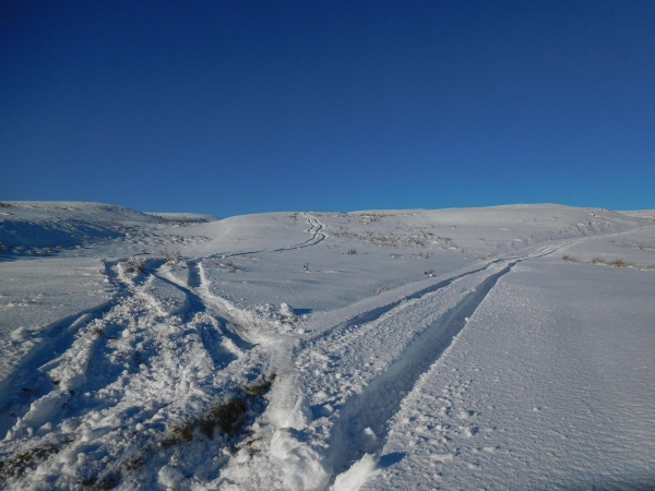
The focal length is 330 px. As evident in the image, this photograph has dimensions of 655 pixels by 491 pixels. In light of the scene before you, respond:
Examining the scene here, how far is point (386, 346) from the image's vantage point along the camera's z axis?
13.2 ft

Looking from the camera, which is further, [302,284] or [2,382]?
[302,284]

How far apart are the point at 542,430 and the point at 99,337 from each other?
4727 millimetres

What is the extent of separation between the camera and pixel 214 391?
308cm

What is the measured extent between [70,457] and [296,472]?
1601 millimetres

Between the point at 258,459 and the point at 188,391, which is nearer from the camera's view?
the point at 258,459

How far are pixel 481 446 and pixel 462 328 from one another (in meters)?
2.71

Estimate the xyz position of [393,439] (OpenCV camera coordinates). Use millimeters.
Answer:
(498, 1462, 2486)

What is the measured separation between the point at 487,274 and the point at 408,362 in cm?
686

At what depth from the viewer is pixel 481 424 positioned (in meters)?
2.51

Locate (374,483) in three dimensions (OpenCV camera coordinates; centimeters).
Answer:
(29, 148, 204)

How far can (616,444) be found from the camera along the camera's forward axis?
2.11 meters

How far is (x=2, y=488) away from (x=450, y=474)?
9.31ft

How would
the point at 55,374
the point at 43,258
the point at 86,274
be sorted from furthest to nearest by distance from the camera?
the point at 43,258, the point at 86,274, the point at 55,374

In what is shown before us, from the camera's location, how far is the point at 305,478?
7.01 ft

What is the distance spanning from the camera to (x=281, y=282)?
7508 millimetres

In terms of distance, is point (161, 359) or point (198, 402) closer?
point (198, 402)

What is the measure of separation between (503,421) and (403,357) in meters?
1.33

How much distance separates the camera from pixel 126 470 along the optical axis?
2258 millimetres

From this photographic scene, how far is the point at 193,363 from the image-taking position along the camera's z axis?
368 centimetres

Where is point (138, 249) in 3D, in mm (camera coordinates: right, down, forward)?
(-7505, 151, 13055)

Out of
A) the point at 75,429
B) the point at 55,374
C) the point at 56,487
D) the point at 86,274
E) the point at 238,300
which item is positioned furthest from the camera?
the point at 86,274

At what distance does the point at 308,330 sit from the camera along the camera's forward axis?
4.54 m
